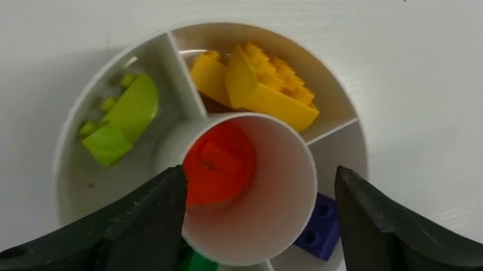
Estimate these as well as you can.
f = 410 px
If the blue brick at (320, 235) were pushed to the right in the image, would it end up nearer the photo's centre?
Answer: no
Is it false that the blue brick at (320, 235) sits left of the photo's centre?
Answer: yes
